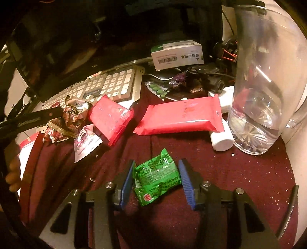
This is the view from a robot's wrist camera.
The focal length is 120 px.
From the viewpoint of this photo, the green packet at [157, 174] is 4.2 inches away.
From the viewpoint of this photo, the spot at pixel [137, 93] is 8.7 inches away.
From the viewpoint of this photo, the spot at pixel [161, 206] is 3.9 inches away.
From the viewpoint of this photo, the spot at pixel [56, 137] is 7.9 inches away.
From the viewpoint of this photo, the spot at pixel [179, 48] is 6.9 inches away.
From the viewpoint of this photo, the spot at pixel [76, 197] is 2.2 inches away.
